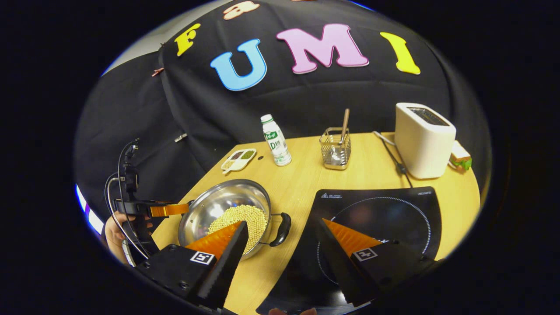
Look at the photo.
[INFO] depth of the pot at (218, 205): 0.366 meters
[INFO] the induction cooktop at (385, 219) camera distance: 0.180 meters
[INFO] the point at (241, 148)/the point at (382, 182) closer to camera: the point at (382, 182)
